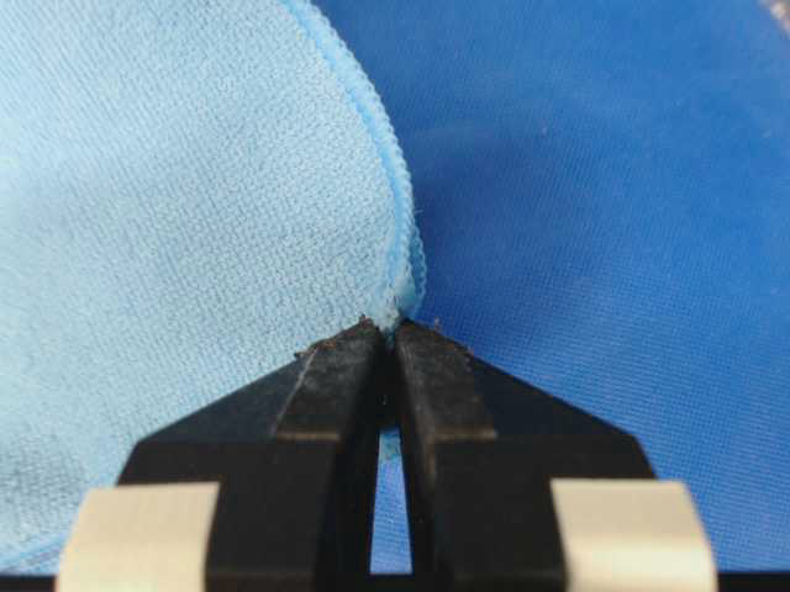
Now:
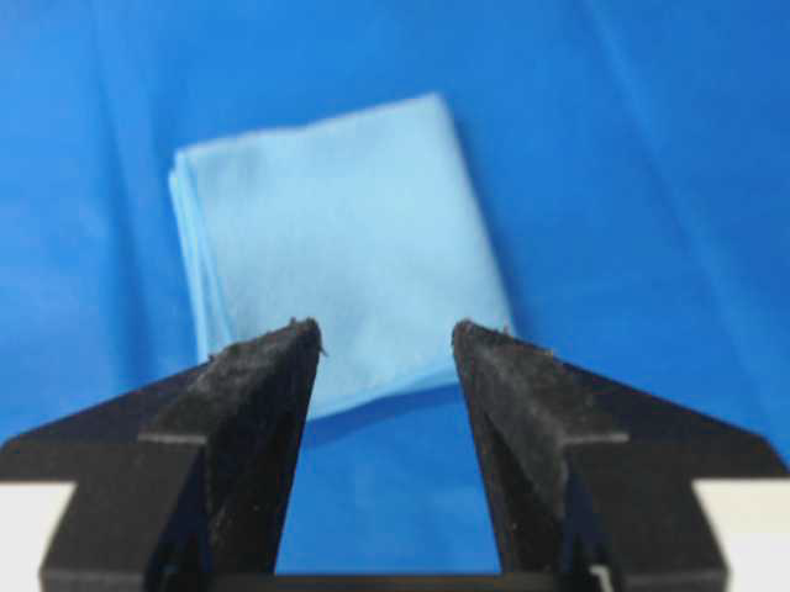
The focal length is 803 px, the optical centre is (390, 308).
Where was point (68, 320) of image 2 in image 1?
out of view
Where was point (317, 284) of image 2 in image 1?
out of view
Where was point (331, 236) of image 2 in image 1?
out of view
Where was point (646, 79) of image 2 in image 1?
out of view
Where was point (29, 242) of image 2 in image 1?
out of view
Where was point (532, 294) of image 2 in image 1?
out of view
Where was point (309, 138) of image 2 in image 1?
out of view
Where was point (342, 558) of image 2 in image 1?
out of view
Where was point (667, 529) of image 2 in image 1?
on the gripper
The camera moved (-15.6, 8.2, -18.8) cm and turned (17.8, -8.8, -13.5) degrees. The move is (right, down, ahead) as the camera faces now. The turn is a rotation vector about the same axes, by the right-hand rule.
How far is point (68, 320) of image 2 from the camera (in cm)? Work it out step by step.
In image 1: out of view, so can't triangulate
Depth: about 38.4 cm
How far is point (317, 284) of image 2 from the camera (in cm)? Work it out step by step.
In image 1: out of view, so can't triangulate
Depth: about 38.5 cm
